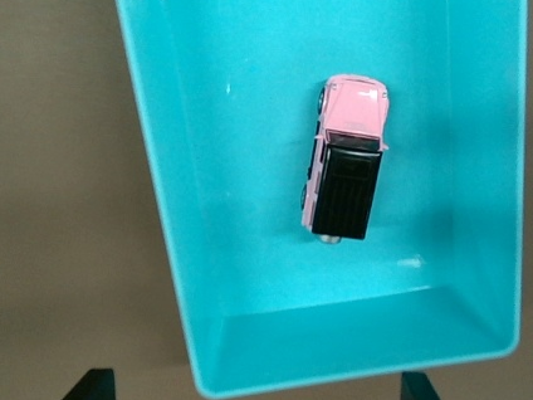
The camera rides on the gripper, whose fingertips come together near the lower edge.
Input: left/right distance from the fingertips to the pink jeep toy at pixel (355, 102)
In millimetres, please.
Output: 58 right
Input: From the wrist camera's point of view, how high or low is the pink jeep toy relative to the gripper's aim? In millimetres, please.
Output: 113 up
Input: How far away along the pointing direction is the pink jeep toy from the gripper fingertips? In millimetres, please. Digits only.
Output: 211
